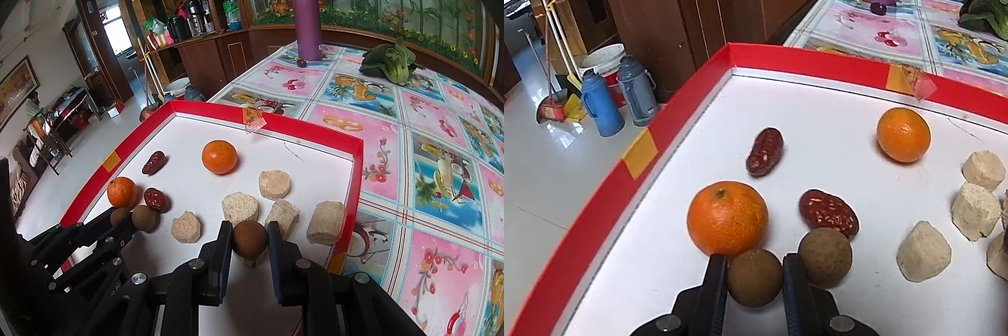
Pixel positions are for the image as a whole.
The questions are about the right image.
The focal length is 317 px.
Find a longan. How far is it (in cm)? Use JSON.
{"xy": [755, 277], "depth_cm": 10.7}
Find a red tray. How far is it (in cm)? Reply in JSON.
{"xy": [592, 237], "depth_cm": 13.5}
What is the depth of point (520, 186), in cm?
139.1
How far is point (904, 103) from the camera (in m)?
0.21
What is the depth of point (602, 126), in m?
1.50
